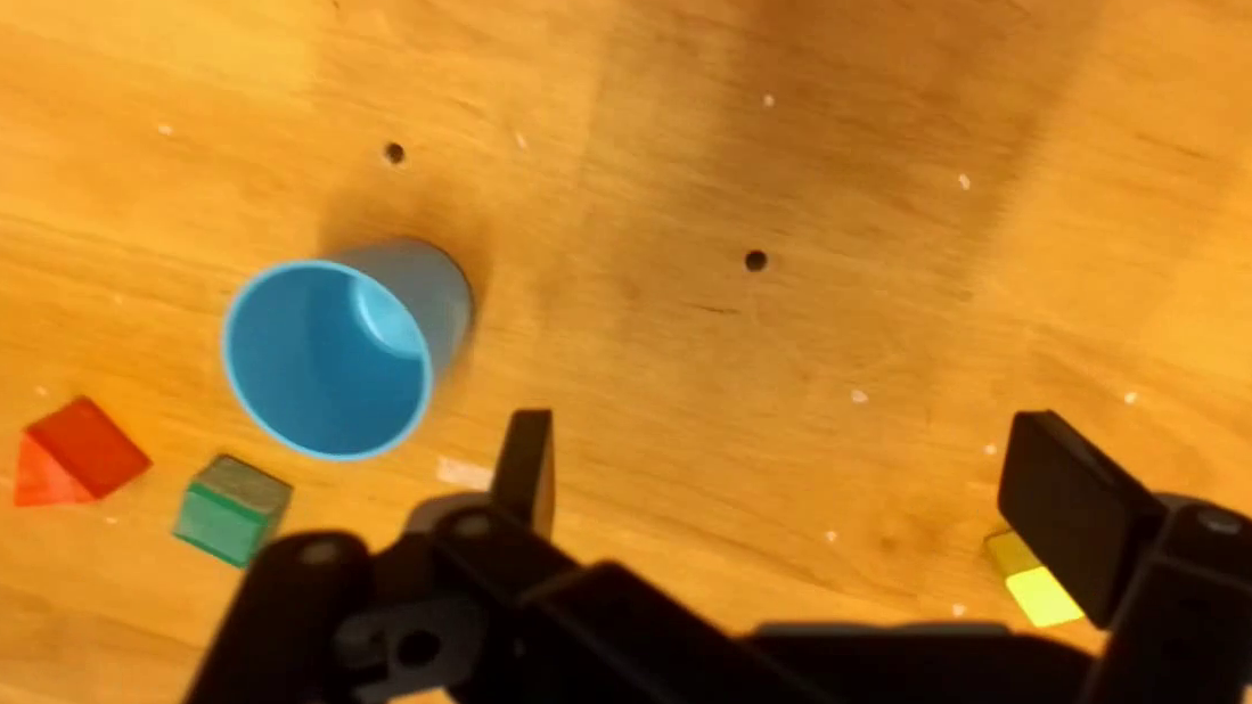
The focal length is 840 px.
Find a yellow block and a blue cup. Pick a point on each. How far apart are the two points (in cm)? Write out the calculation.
Yellow block: pixel (1049, 613), depth ≈ 38.1 cm
Blue cup: pixel (351, 319), depth ≈ 37.5 cm
Gap across the image ≈ 34.3 cm
Depth gap = 38.1 - 37.5 = 0.6 cm
Straight-line distance = √(gap across the image² + depth gap²) = √(34.3² + 0.6²) = 34.3 cm
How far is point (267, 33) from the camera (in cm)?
35.4
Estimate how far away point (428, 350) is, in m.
0.314
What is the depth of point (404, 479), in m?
0.422
